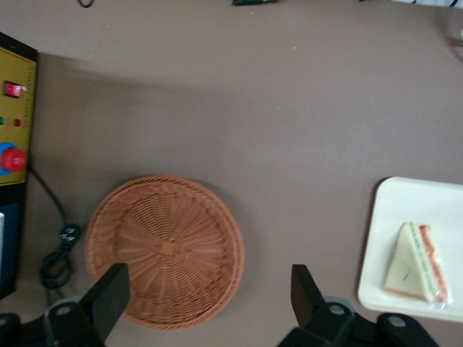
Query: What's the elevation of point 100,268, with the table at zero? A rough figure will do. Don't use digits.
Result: four centimetres
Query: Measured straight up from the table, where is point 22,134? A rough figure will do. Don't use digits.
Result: three centimetres
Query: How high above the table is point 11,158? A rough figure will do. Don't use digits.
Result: seven centimetres
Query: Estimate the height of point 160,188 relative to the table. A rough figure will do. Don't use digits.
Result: three centimetres
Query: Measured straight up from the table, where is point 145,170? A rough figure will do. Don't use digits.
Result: zero centimetres
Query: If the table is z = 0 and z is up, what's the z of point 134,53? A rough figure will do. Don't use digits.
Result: zero centimetres
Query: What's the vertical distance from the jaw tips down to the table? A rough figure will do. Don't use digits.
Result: thirty-eight centimetres
